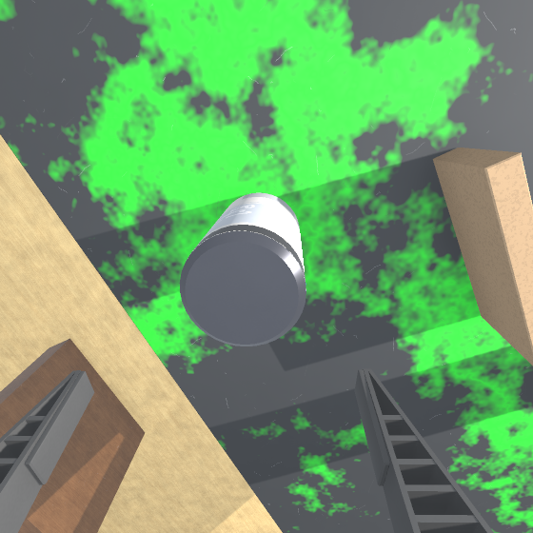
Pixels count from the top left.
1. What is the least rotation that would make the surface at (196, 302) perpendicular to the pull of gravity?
0 deg
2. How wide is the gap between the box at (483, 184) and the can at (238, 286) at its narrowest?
4.4 inches
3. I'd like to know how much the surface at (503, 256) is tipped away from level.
89 deg
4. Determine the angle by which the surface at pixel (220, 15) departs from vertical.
90 deg
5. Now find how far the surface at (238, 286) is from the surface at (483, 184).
6.0 inches
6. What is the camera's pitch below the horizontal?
68 deg
